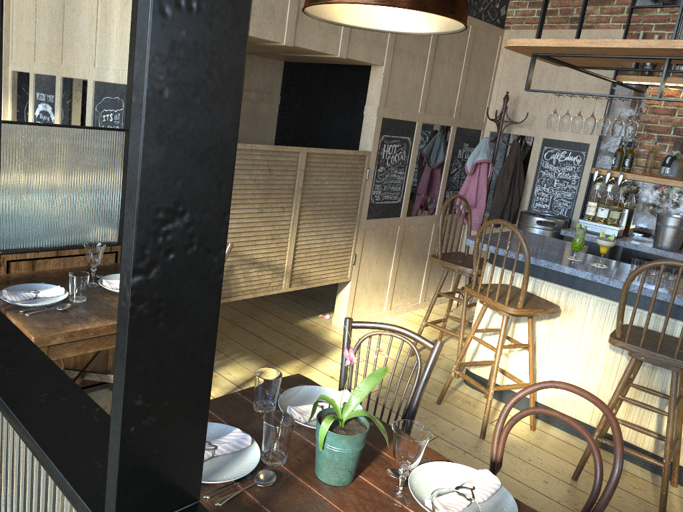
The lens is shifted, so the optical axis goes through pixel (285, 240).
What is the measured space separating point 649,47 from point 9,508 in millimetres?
3348

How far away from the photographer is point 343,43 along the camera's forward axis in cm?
384

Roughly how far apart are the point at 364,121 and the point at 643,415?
2552mm

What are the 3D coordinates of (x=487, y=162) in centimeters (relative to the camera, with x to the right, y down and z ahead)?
(170, -66, 495)

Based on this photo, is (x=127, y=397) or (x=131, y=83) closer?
(x=127, y=397)

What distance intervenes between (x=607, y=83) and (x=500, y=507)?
4.14 m

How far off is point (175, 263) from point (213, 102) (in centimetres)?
7

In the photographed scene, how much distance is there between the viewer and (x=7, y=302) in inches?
94.4

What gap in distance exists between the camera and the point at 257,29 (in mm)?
3355

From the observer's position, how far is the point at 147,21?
23 centimetres

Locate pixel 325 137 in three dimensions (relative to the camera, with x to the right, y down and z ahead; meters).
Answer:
(0.41, -1.06, 5.98)

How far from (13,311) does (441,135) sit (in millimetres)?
3686

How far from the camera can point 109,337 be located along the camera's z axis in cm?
234

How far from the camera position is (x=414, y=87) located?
177 inches

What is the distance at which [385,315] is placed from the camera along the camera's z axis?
16.3 feet

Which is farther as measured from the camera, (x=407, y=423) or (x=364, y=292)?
(x=364, y=292)

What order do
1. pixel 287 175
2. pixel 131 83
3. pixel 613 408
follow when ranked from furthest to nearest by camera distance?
pixel 287 175, pixel 613 408, pixel 131 83

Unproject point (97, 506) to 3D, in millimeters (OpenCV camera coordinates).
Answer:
(-97, 138, 304)

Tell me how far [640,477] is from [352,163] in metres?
2.53

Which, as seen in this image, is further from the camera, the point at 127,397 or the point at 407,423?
the point at 407,423

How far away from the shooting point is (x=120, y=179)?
3.04 m

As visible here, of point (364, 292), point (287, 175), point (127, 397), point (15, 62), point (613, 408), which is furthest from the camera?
point (364, 292)

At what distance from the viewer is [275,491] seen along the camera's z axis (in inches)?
56.5
